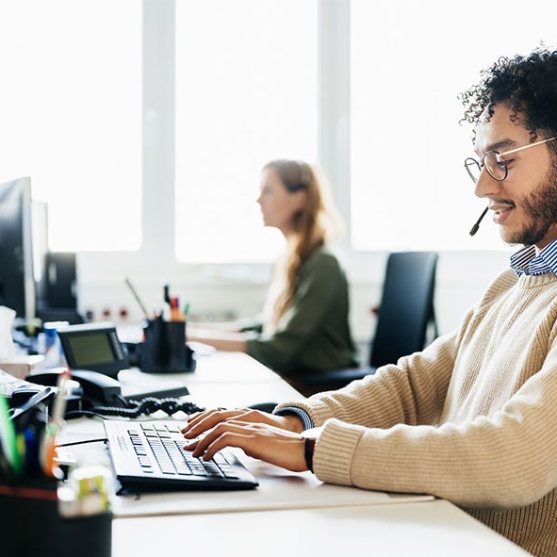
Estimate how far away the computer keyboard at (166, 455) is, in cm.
102.3
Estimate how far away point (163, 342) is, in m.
2.031
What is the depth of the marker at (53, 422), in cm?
66.2
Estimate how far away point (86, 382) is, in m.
1.556
